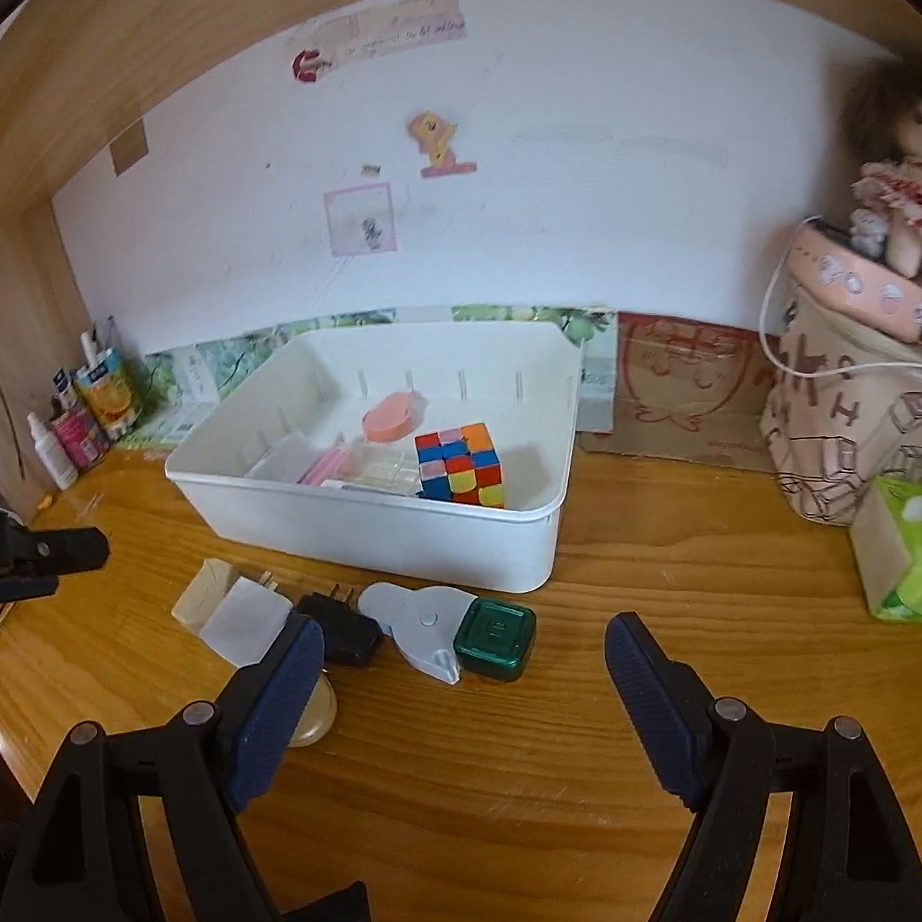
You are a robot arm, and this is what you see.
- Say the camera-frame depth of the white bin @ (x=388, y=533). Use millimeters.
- It's roughly 267 millimeters from the lens.
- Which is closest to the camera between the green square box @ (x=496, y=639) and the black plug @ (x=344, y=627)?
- the green square box
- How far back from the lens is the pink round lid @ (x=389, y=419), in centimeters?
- I'd estimate 42.2 centimeters.
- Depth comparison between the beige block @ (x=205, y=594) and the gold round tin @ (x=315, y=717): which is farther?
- It would be the beige block.
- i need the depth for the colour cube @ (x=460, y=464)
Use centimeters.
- Maybe 30.1 centimeters.
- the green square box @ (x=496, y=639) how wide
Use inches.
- My estimate is 1.5 inches.
